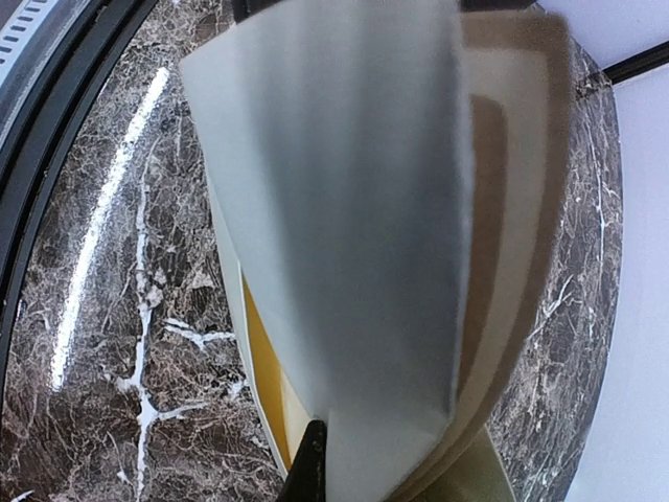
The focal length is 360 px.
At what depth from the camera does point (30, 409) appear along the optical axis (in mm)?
178

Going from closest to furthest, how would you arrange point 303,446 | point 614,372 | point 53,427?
1. point 303,446
2. point 53,427
3. point 614,372

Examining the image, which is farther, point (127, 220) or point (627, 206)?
point (627, 206)

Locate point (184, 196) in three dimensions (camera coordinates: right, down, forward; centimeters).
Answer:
(-9.6, -3.8, 23.2)

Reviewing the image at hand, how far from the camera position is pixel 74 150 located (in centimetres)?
20.3

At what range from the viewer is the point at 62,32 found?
0.194 metres

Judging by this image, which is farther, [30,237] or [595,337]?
[595,337]

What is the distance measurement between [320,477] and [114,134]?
0.811 feet

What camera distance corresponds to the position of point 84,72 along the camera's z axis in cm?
20.5

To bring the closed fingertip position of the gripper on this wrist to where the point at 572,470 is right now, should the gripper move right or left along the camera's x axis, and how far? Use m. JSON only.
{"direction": "right", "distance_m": 0.376}

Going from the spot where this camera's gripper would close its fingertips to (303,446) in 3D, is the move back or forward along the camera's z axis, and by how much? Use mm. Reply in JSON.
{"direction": "back", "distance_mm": 17}

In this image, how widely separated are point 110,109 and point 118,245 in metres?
0.100

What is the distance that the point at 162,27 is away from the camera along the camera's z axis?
0.228m

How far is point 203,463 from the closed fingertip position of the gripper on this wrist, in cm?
18.6

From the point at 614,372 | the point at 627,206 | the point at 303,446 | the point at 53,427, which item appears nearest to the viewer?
the point at 303,446

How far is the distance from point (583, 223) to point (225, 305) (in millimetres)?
461

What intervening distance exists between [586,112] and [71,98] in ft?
2.189

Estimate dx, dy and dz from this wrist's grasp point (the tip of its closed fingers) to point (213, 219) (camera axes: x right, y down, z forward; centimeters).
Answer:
(-7.6, -7.4, 14.3)

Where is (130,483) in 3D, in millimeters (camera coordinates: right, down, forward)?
(-143, 170, 199)

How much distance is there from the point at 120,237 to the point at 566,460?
1.967ft

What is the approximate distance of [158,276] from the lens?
8.74 inches

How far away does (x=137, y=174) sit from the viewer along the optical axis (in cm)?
22.0

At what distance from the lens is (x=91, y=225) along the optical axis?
0.678ft

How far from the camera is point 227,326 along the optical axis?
0.236 metres

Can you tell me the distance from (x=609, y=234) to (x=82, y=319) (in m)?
0.655

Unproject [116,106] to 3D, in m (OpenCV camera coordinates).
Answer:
(-0.151, -0.106, 0.215)

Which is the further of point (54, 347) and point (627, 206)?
point (627, 206)
